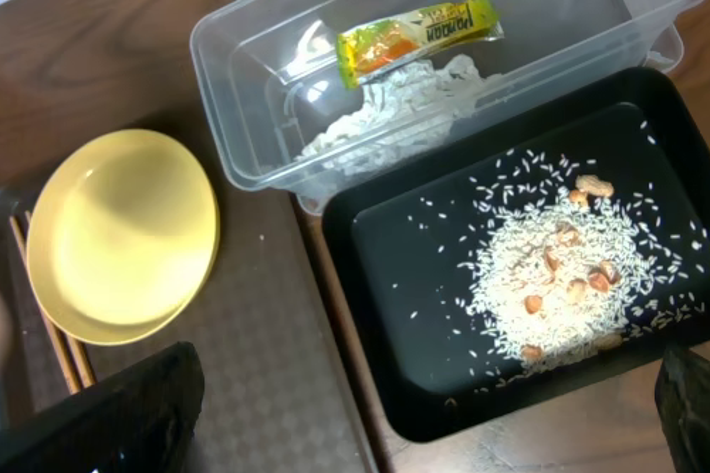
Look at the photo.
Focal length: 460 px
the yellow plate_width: 0.184 m.
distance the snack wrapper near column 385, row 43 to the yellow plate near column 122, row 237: 0.290 m.
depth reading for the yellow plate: 0.410 m.
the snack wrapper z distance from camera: 0.368 m.
